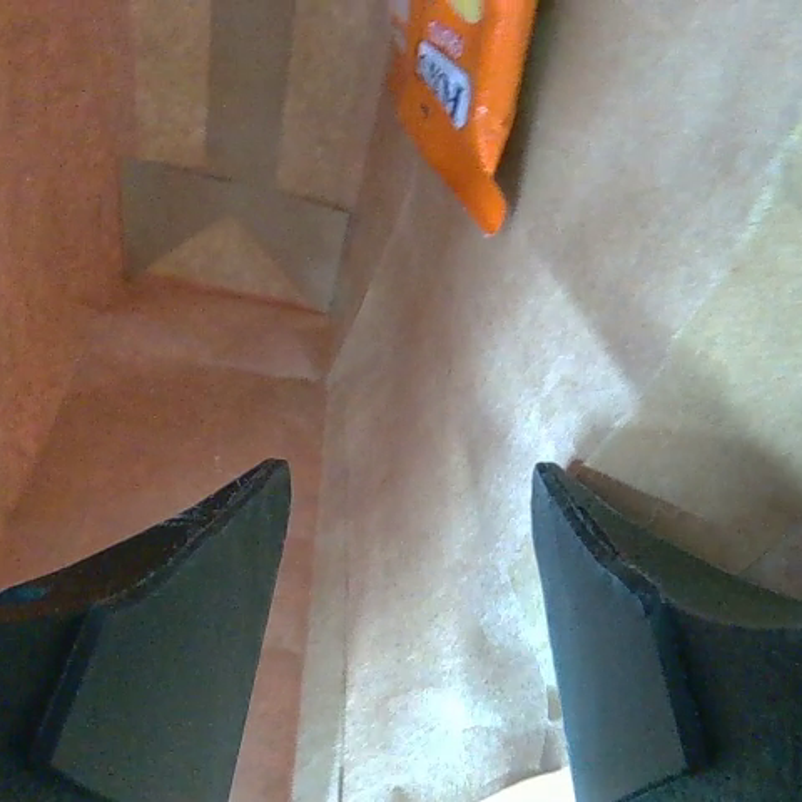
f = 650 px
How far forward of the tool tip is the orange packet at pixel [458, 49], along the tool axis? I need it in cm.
~9.6 centimeters
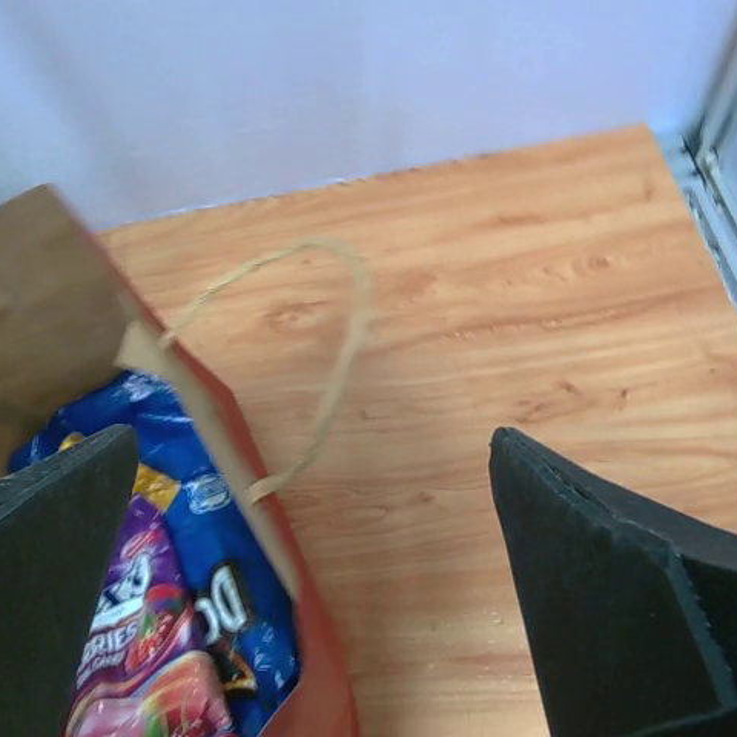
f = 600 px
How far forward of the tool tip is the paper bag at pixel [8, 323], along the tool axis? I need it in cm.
~14.9 centimeters
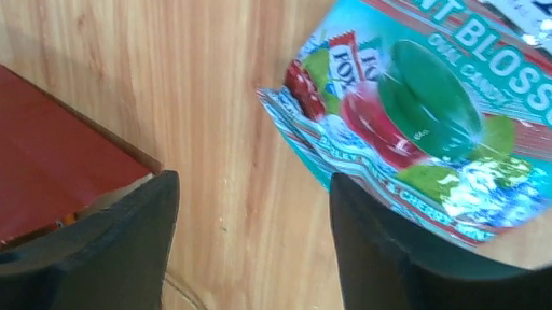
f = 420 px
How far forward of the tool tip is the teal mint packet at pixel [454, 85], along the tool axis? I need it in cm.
~3.4 centimeters
